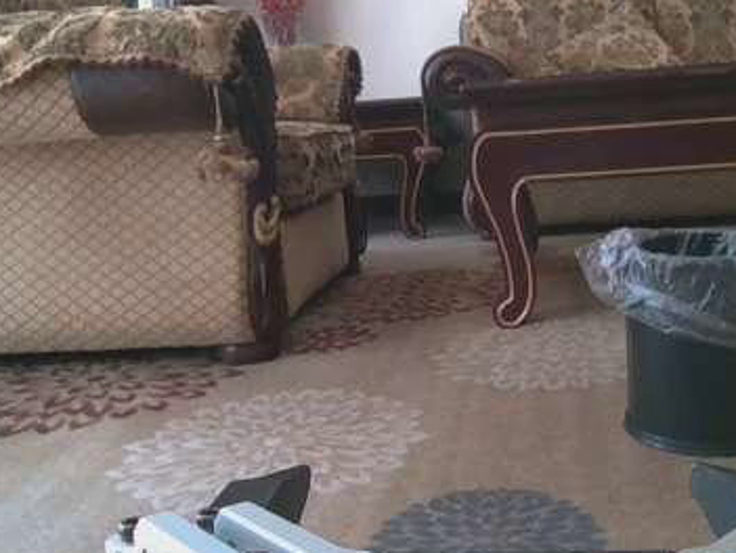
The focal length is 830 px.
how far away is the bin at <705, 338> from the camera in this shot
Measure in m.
0.996
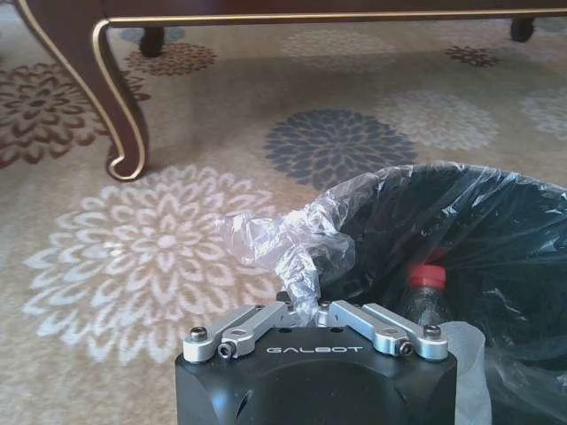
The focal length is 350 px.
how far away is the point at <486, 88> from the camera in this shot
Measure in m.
1.152
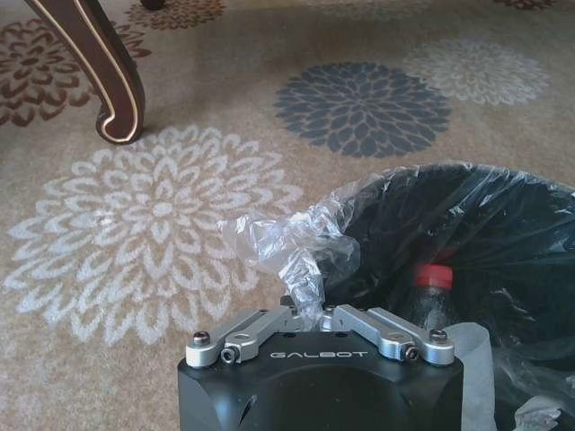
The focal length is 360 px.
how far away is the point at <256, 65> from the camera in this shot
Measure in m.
0.887
